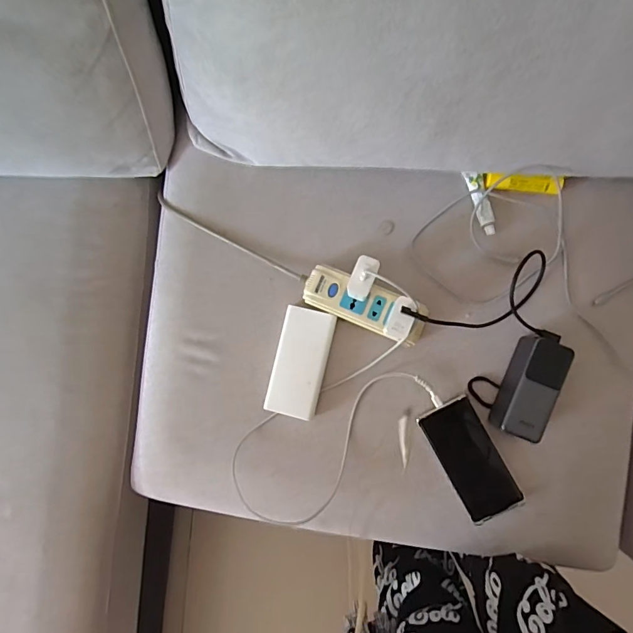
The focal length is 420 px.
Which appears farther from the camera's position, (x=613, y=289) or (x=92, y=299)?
(x=92, y=299)

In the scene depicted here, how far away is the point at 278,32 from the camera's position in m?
0.45

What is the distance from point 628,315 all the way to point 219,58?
25.06 inches

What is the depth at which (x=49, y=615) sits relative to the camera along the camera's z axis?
2.019ft

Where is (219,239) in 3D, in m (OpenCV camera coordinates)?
(-0.145, -0.115, 0.632)

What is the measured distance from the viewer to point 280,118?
52.0 cm

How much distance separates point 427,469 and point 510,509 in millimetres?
122

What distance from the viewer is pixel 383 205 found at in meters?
0.61

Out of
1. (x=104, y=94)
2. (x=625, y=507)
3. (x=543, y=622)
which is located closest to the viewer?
(x=543, y=622)

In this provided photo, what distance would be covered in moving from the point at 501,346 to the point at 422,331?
11.2 centimetres

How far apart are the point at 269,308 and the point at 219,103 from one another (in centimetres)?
28.0

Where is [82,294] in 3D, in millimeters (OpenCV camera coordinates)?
(-355, -33, 643)

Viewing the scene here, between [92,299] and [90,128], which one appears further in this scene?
[92,299]

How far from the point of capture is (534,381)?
0.53 metres

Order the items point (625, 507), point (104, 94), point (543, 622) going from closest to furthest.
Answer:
1. point (543, 622)
2. point (104, 94)
3. point (625, 507)

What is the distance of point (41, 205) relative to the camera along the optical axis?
664 mm

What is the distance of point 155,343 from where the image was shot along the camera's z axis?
0.66 meters

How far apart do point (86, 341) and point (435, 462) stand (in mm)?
544

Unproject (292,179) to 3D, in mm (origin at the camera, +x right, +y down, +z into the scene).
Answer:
(-35, -201, 623)

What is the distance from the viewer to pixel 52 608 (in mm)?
619

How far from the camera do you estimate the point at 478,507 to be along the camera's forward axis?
0.72 metres

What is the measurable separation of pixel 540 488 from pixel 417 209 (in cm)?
42.0

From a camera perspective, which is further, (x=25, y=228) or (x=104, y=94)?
(x=25, y=228)
